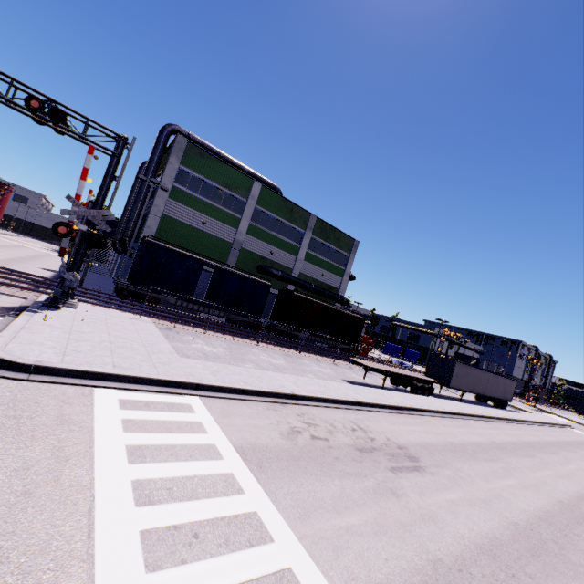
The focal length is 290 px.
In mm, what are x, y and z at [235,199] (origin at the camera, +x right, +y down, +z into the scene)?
(-5724, -9446, 29781)

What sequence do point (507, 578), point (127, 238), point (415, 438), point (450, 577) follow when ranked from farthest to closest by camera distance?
point (127, 238) > point (415, 438) > point (507, 578) > point (450, 577)

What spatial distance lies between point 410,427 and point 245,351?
10.4 metres

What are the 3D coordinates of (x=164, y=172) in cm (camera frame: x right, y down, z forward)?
(-1114, -1050, 2555)

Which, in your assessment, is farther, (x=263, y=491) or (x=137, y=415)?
(x=137, y=415)

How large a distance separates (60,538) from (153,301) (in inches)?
792

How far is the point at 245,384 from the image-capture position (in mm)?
11016

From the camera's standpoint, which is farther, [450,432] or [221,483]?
[450,432]

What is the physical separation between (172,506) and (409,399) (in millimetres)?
17947

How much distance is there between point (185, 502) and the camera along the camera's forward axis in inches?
184

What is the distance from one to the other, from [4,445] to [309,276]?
3248 centimetres

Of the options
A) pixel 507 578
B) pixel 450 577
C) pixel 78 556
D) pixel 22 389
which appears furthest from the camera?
pixel 22 389

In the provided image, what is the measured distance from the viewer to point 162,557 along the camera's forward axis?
3.67 metres

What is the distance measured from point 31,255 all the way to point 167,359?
39.1 metres

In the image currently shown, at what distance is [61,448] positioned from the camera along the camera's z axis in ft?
16.4

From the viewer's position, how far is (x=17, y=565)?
121 inches

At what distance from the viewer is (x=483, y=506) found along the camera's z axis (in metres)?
7.84

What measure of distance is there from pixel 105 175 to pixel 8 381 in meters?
11.9

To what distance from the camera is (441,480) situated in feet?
28.5

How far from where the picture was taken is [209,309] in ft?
80.0

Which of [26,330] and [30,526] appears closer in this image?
[30,526]

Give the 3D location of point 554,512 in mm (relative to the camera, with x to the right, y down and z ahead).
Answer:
(8086, 6792, 9000)

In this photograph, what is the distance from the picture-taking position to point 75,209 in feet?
44.0
